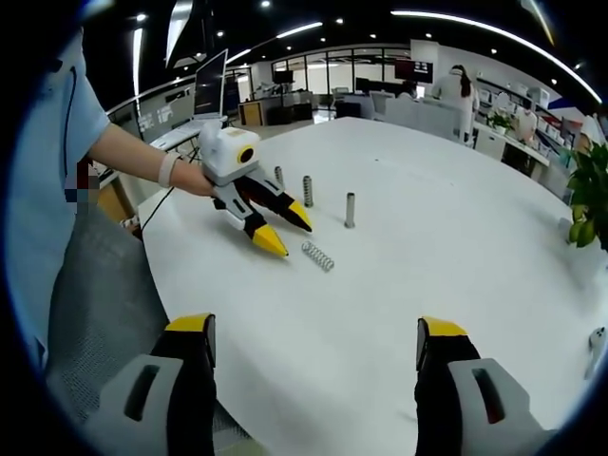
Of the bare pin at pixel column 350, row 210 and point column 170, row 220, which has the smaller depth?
bare pin at pixel column 350, row 210
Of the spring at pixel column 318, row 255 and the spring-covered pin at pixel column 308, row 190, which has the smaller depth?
spring
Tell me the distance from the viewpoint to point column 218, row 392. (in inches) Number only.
5.5
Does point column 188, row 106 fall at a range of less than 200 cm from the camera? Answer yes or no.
No.
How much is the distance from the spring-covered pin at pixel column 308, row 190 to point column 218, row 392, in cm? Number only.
32.1
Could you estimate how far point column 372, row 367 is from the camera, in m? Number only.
0.159
